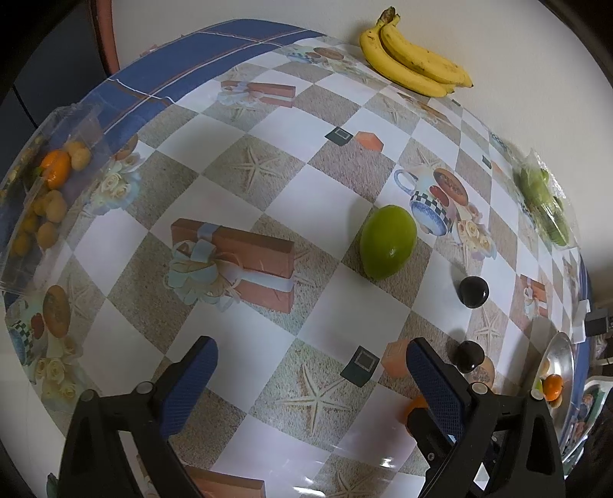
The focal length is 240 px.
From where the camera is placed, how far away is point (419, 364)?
0.094m

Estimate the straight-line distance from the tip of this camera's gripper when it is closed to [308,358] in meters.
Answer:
0.028

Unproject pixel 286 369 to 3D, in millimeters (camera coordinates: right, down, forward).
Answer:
(-16, 64, 142)

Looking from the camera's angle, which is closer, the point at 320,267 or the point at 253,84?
the point at 320,267

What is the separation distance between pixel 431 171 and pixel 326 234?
0.492 feet

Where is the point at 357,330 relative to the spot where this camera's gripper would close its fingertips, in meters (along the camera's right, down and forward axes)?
(0.033, 0.007, 0.027)

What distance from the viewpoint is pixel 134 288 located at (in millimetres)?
135

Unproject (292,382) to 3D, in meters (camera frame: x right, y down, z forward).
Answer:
(-0.012, 0.073, 0.140)

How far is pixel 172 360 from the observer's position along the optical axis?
12.8 centimetres

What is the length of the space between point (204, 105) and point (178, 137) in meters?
0.056

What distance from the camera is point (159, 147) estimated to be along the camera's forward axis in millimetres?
168

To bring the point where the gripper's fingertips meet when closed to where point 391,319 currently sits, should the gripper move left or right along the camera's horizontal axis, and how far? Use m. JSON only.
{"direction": "right", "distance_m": 0.060}

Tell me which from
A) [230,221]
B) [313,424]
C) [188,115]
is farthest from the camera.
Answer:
[188,115]

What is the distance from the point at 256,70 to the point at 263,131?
0.454ft

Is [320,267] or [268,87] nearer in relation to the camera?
[320,267]

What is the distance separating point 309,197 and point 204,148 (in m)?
0.108

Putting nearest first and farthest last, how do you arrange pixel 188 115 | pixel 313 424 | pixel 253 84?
pixel 313 424
pixel 188 115
pixel 253 84

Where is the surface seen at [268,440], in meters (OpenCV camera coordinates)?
(-0.028, 0.114, 0.125)

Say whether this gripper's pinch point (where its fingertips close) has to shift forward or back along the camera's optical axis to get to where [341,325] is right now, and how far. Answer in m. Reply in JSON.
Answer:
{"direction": "forward", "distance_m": 0.026}

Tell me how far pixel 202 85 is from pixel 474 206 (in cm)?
35.7

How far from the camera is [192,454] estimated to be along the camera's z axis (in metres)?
0.109

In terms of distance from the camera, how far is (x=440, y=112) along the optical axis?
0.895ft

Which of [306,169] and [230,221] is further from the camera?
[306,169]

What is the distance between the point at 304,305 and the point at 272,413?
0.249 feet

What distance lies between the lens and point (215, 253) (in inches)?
6.03

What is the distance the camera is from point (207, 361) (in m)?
0.094

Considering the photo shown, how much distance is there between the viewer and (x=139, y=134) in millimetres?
168
